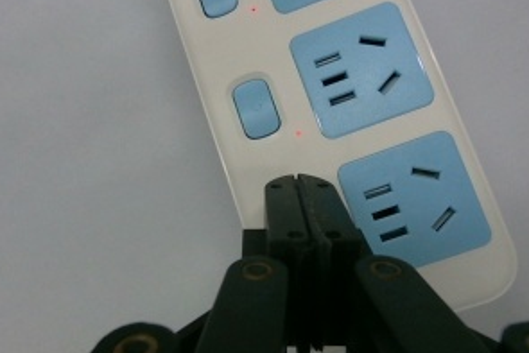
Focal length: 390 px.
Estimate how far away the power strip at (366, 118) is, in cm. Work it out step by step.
Physical size ≈ 6.9 cm
Opposite edges: (225, 166), (450, 91)
Size in the image = √((450 − 225)² + (166 − 91)²) = 237 px
Distance from the camera = focal length × physical size / size in the image = 390 × 6.9 / 237 = 11.4 cm
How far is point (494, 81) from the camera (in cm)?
14.0
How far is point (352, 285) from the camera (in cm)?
7.4
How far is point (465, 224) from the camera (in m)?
0.107
